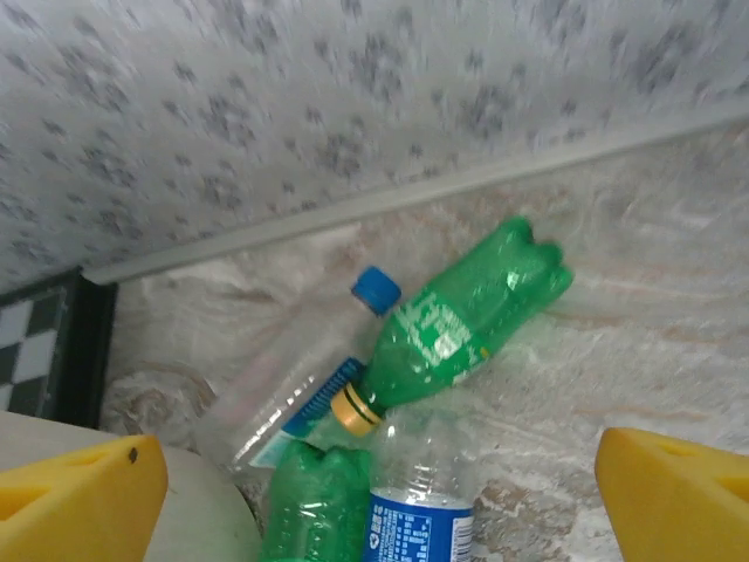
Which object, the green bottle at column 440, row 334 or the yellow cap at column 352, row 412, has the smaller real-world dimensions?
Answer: the yellow cap
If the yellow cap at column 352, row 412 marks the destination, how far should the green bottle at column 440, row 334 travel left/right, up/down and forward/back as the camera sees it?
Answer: left by 49 millimetres, down by 49 millimetres, forward by 20 millimetres
